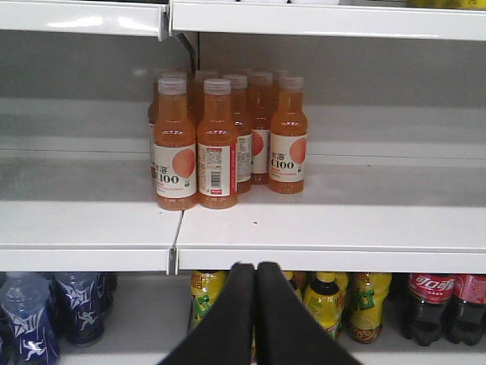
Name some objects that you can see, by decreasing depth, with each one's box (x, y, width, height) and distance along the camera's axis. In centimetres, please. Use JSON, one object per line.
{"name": "dark cola bottle", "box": [402, 273, 53, 73], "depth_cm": 76.6}
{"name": "yellow bottle", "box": [349, 272, 43, 72], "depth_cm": 76.2}
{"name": "dark blue bottle", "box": [55, 272, 49, 74], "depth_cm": 75.2}
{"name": "yellow bottle", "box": [190, 270, 36, 60], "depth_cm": 72.6}
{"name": "orange sauce bottle", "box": [270, 69, 18, 47], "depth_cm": 72.2}
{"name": "yellow bottle", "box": [335, 271, 15, 64], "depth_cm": 71.0}
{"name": "orange sauce bottle", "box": [248, 72, 24, 113], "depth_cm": 70.5}
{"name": "yellow bottle", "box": [293, 271, 14, 22], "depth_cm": 70.1}
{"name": "orange sauce bottle", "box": [269, 76, 38, 118], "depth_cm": 69.0}
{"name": "yellow bottle", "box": [303, 271, 39, 69], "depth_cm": 68.1}
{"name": "orange sauce bottle", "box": [223, 74, 29, 120], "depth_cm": 67.0}
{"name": "orange sauce bottle", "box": [193, 70, 25, 56], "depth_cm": 66.1}
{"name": "orange sauce bottle", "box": [197, 79, 41, 130], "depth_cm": 62.0}
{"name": "orange sauce bottle", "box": [154, 77, 43, 134], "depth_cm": 61.1}

